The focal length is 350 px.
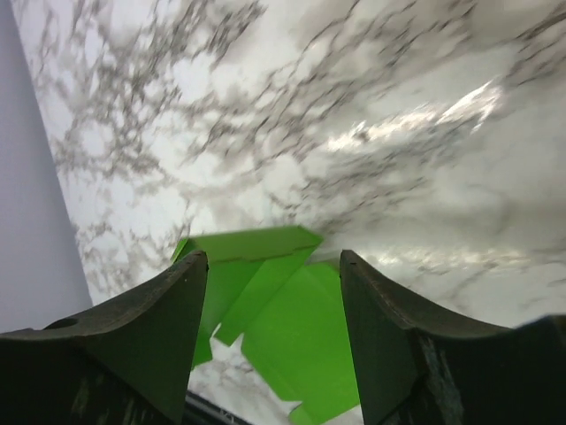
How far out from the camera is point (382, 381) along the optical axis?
0.085m

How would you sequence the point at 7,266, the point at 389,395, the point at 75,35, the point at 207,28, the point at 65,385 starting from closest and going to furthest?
the point at 65,385 < the point at 389,395 < the point at 207,28 < the point at 75,35 < the point at 7,266

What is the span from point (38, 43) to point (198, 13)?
41.6 cm

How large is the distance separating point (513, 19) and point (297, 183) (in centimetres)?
15.4

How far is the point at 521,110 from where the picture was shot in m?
0.159

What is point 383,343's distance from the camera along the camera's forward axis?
3.26 inches

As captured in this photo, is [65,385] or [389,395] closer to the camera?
[65,385]

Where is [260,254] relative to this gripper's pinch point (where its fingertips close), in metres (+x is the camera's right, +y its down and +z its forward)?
(-0.008, 0.003, 0.045)

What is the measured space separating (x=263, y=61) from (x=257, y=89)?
0.021 m

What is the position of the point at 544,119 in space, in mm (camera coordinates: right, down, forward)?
(117, -42, 155)

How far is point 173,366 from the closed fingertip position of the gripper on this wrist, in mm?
58

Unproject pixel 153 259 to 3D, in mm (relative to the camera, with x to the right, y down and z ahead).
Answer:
(-168, 58, 442)

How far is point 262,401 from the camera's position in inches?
13.87

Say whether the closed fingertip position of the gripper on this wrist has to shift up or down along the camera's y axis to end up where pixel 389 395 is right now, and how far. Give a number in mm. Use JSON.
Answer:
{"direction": "down", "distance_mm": 22}

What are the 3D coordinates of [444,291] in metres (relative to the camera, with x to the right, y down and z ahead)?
(0.093, 0.045, 0.202)

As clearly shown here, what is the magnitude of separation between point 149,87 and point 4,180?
418mm

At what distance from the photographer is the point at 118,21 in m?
0.371

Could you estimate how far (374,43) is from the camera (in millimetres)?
197

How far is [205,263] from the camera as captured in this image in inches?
5.88

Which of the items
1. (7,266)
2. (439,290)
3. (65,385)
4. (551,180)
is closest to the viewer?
(65,385)

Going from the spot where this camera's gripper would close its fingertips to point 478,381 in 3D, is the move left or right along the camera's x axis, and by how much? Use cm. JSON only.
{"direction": "right", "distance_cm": 3.3}

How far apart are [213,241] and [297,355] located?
14.6cm

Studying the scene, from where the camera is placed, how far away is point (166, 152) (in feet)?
1.198

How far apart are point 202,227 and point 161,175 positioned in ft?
0.269

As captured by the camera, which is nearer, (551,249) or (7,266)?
(551,249)

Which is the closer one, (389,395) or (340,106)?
(389,395)

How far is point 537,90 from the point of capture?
0.506ft
